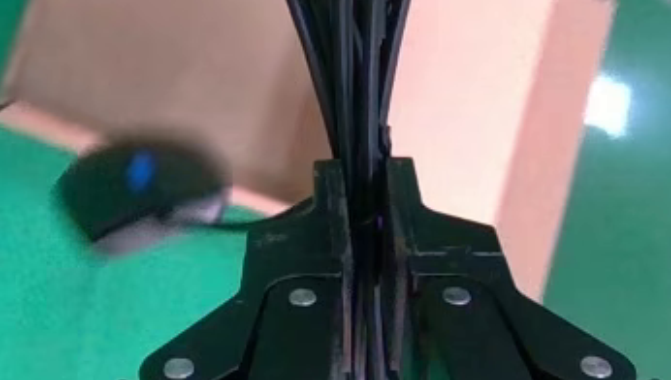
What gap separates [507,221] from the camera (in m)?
0.598

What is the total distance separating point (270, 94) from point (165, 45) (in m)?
0.069

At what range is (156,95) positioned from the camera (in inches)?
18.31

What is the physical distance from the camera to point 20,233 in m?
0.428

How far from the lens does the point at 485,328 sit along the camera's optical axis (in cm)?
11.0

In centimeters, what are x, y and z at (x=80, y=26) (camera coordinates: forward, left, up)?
(44.3, 13.5, 8.7)

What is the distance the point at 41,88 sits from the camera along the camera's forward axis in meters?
0.432

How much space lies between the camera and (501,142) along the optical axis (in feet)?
1.957

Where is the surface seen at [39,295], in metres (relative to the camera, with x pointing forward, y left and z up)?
(0.433, 0.153, -0.054)

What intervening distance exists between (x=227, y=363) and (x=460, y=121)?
1.601 ft

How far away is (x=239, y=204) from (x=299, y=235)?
35.8cm

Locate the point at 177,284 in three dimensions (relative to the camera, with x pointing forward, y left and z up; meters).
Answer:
(0.471, 0.089, -0.052)

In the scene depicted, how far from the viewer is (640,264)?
2.212 feet

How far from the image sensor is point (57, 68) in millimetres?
437

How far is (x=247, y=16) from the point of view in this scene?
1.624ft
